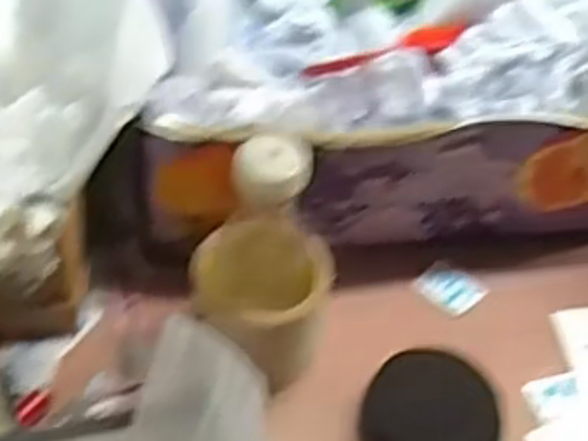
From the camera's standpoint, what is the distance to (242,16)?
773 mm

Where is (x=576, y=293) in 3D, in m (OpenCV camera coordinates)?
(0.215, 0.055, 0.742)

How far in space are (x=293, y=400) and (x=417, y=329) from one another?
10.2cm

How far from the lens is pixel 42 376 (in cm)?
66.1

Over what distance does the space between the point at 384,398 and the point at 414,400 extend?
0.063ft

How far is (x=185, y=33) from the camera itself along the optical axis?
2.326ft

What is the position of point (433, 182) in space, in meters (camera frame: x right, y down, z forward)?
(0.100, -0.027, 0.701)

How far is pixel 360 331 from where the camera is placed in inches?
27.92

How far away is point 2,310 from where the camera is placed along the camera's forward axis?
2.163 feet

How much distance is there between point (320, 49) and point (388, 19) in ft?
0.226

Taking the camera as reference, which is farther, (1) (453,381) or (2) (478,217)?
(2) (478,217)

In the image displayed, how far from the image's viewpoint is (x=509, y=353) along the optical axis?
27.32 inches

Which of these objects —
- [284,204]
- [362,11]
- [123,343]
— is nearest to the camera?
[284,204]

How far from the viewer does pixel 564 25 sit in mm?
721

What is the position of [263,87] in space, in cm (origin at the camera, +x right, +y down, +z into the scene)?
(-2.2, -9.7, 70.6)

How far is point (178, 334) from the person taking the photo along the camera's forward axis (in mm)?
544

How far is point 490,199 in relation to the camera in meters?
0.722

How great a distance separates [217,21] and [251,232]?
195 mm

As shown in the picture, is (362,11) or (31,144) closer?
(31,144)

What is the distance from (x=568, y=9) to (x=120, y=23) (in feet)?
1.127

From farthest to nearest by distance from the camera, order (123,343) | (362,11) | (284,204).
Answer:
(362,11), (123,343), (284,204)

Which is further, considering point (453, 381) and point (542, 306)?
point (542, 306)

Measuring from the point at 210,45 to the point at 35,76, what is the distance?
132 millimetres
